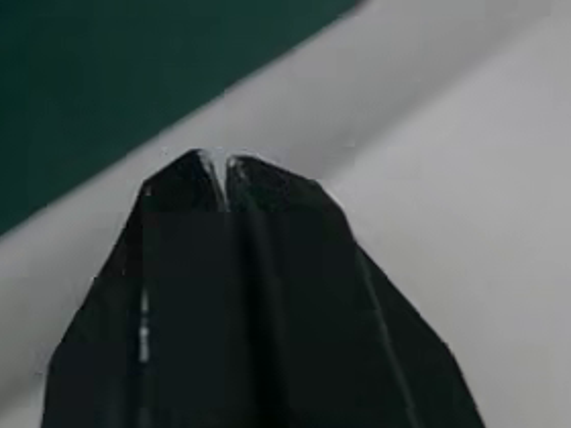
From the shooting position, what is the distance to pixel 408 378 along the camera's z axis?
0.067m

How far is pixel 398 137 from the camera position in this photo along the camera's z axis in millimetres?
137

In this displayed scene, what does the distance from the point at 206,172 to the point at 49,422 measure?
0.035 meters

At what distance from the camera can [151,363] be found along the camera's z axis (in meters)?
0.062

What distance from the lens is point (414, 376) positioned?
6.7 centimetres

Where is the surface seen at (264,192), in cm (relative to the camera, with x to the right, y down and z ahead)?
(-0.2, -0.2, 8.3)

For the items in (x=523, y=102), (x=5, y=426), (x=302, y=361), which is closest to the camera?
(x=302, y=361)

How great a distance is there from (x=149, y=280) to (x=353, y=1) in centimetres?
9.2

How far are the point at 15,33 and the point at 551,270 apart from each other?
83 millimetres

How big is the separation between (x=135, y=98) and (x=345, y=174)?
36 millimetres

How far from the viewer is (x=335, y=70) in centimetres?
14.3

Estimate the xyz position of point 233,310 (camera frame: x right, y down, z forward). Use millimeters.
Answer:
(-5, 8, 68)

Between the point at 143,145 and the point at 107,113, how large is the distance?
14 mm

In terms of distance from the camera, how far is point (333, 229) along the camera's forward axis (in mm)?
77

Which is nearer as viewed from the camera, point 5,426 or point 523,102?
point 5,426

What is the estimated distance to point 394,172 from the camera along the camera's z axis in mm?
133

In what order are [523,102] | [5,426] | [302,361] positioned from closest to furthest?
[302,361] → [5,426] → [523,102]

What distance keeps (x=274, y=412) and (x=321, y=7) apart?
0.296 ft

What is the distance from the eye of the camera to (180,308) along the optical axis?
66mm

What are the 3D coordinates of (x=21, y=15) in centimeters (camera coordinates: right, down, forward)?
(-3.2, -2.4, 9.1)

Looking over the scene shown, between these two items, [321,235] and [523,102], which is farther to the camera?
[523,102]

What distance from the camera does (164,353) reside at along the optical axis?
6.3 centimetres
